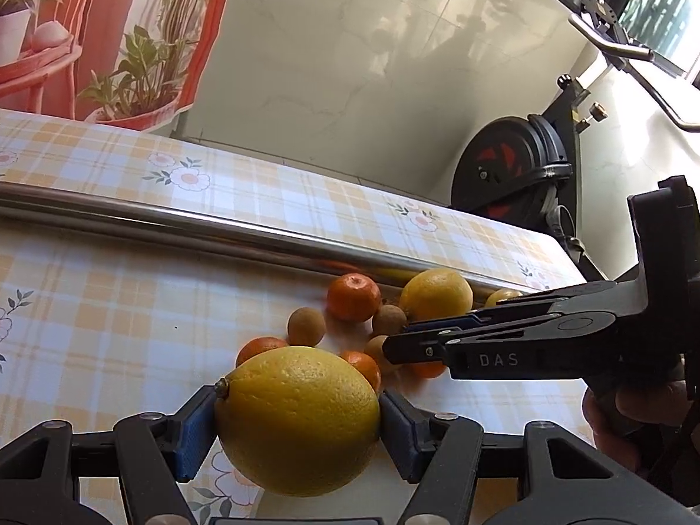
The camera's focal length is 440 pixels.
the lemon at 297,413 how wide 1.9 inches
How far is the lemon at 297,413 to the exercise bike at 519,168? 52.7 inches
which is deeper the lemon at 297,413 or the exercise bike at 519,168 the exercise bike
